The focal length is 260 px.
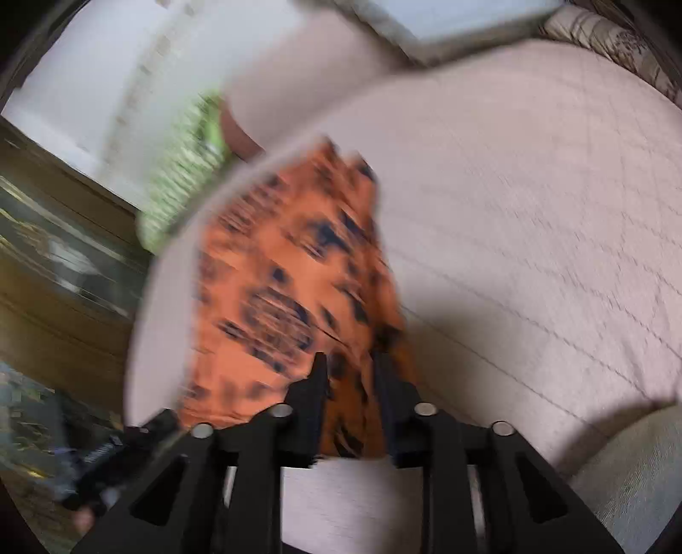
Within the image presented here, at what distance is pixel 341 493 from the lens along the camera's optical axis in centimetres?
14.1

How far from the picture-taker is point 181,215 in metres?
0.661

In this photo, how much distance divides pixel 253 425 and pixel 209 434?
0.047 ft

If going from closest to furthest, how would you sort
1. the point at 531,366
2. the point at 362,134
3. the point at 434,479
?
the point at 434,479, the point at 531,366, the point at 362,134

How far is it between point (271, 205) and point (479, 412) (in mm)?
197

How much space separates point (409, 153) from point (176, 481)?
288 millimetres

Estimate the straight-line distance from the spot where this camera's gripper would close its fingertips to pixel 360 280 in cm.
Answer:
4.4

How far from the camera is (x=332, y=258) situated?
0.475 ft

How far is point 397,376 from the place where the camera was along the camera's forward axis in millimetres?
93

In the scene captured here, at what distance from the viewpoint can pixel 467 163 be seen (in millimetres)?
184

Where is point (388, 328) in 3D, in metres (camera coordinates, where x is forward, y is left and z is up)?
(0.154, -0.028, -0.026)

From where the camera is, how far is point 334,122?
386mm

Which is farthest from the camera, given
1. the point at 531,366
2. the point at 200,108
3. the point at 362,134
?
the point at 200,108

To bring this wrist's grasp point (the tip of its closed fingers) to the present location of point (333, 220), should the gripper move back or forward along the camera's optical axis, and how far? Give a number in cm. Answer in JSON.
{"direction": "forward", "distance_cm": 2.6}

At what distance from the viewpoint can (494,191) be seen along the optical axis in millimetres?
159

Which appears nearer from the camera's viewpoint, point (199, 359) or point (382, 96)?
point (199, 359)

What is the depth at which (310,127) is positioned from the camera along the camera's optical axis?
451mm

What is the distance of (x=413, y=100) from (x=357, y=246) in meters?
0.262

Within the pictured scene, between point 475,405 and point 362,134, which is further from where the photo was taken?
point 362,134

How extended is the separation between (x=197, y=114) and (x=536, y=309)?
2.767 feet

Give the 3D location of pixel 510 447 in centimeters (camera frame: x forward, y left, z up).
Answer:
(5.1, -4.7, -4.5)

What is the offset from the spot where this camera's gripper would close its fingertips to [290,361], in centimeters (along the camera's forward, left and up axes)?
(2.4, 3.1, -0.9)

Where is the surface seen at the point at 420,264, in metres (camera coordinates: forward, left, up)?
(0.176, -0.055, 0.014)

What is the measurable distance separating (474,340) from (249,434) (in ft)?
0.399

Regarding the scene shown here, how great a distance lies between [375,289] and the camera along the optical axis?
16.4cm

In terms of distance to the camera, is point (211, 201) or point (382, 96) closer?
point (382, 96)

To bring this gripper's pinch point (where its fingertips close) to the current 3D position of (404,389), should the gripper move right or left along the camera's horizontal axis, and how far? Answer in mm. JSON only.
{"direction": "right", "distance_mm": 21}
